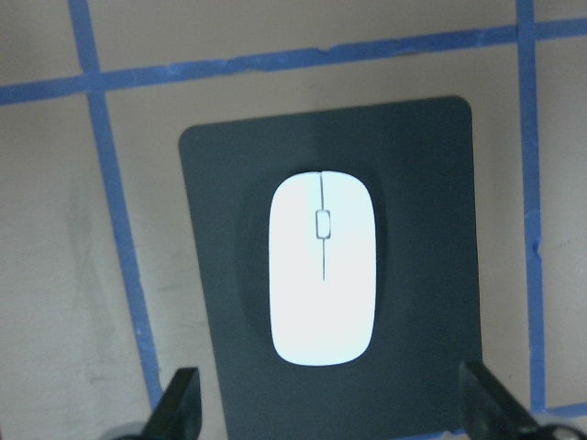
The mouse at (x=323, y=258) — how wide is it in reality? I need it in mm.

60 millimeters.

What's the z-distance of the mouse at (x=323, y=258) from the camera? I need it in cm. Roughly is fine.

24 centimeters.

